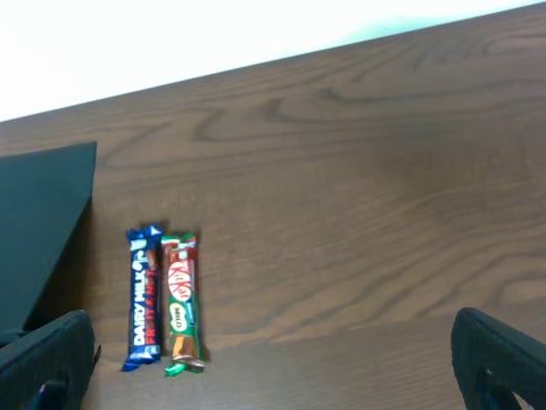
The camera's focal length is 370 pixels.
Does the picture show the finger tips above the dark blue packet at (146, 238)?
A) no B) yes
A) no
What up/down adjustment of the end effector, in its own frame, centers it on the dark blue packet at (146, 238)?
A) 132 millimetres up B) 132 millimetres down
B) 132 millimetres down
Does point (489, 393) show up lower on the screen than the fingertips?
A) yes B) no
A) yes
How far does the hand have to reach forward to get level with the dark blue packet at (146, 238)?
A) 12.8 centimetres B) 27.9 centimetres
B) 27.9 centimetres
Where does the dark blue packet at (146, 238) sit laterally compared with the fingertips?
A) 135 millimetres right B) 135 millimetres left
B) 135 millimetres left
